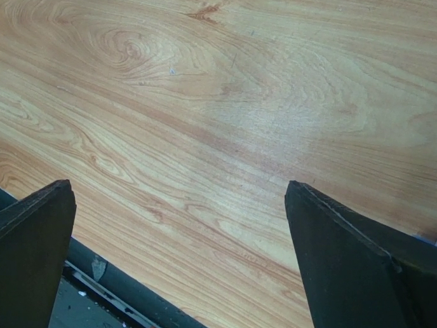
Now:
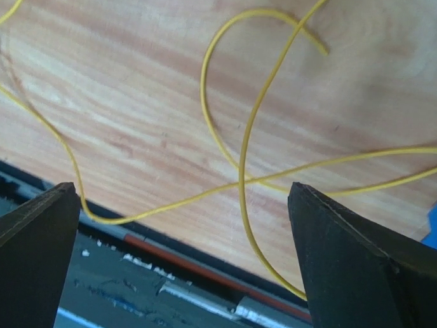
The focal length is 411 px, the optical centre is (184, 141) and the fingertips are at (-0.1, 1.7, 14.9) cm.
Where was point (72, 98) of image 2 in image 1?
[127, 170]
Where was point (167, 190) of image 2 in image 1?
[186, 255]
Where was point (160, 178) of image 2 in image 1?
[181, 242]
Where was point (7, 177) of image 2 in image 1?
[68, 262]
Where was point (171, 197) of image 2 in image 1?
[188, 263]
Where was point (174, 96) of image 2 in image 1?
[196, 162]
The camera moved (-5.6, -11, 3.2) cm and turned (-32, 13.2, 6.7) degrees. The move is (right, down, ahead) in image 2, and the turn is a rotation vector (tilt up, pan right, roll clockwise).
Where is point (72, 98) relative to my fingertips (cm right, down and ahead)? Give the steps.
Match in image 1: (127, 170)
Lens distortion: small
With the camera's turn undone = (127, 170) rotated by (32, -13.2, -6.7) degrees = (-2, -69)
Parallax in y = -69 - 98 = -167 px
Pixels from centre = -69 - 141 = -210 px
Depth = (focal length · move down - pixels from centre · move ahead) / parallax = (411 · (-11) - (-210) · 3.2) / (-167) = (-4521 - (-672)) / (-167) = -3849 / (-167) = 23.0 cm
Right of the camera = (x - centre x) · depth / focal length = (72 - 184) · 23.0 / 411 = -6.3 cm
Down from the camera = (y - centre y) · depth / focal length = (98 - 141) · 23.0 / 411 = -2.4 cm
From the fingertips = (right, down, depth) - fingertips = (-6.3, -2.4, 23.0) - (-0.1, 1.7, 14.9) = (-6.2, -4.1, 8.1) cm
If I closed now, would that point be between the fingertips? no
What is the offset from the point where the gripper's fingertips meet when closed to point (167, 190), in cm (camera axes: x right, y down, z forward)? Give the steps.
Match in image 1: (186, 255)
Lens distortion: small
With the camera's turn undone = (186, 255) rotated by (32, -13.2, -6.7) degrees = (87, 24)
Parallax in y = 24 - 190 = -166 px
Pixels from centre = 24 - 141 = -117 px
Depth = (focal length · move down - pixels from centre · move ahead) / parallax = (411 · (-11) - (-117) · 3.2) / (-166) = (-4521 - (-374.4)) / (-166) = -4146.6 / (-166) = 25.0 cm
Right of the camera = (x - centre x) · depth / focal length = (167 - 184) · 25.0 / 411 = -1.0 cm
Down from the camera = (y - centre y) · depth / focal length = (190 - 141) · 25.0 / 411 = 3.0 cm
From the fingertips = (right, down, depth) - fingertips = (-1.0, 3.0, 25.0) - (-0.1, 1.7, 14.9) = (-0.9, 1.3, 10.1) cm
If I closed now, would that point be between the fingertips? no
